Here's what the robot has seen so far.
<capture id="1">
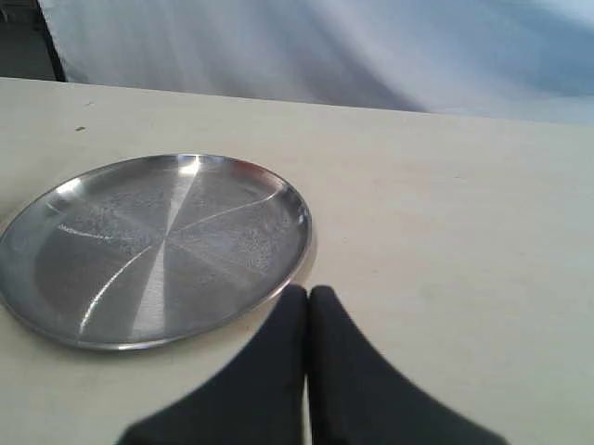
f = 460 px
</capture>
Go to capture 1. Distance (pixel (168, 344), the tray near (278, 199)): 18.5 cm.
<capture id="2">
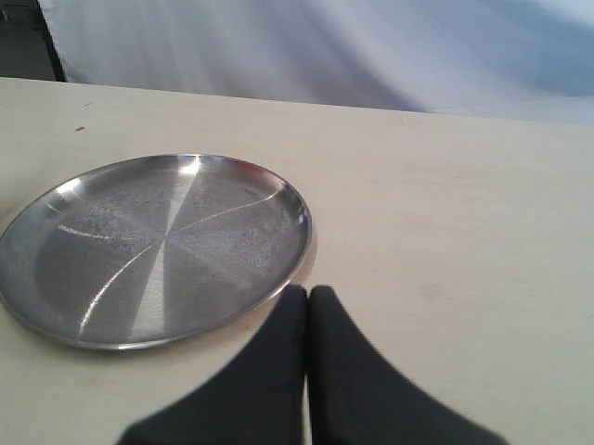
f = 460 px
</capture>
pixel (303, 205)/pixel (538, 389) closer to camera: Pixel (538, 389).
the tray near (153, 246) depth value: 40.6 cm.
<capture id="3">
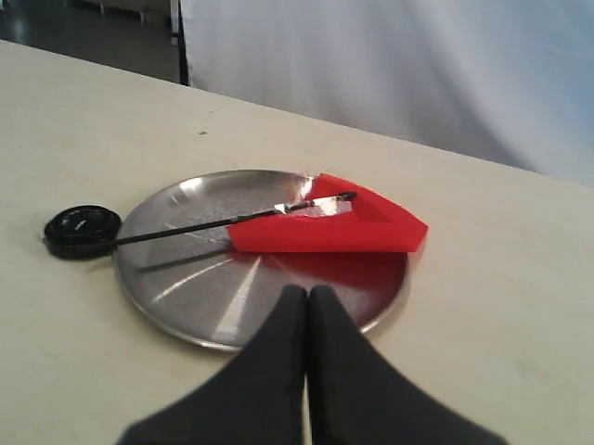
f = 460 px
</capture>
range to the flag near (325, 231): 42.3 cm.
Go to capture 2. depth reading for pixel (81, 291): 35.9 cm.
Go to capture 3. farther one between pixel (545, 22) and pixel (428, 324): Pixel (545, 22).
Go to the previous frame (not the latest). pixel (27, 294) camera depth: 35.1 cm.
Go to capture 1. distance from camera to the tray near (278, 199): 45.5 cm.
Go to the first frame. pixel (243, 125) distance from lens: 62.0 cm.
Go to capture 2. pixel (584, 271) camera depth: 39.2 cm.
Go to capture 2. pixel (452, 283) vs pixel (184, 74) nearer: Pixel (452, 283).
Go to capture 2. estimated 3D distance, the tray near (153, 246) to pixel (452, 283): 25.8 cm.
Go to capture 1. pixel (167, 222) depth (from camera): 43.2 cm.
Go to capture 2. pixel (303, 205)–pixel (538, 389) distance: 23.4 cm.
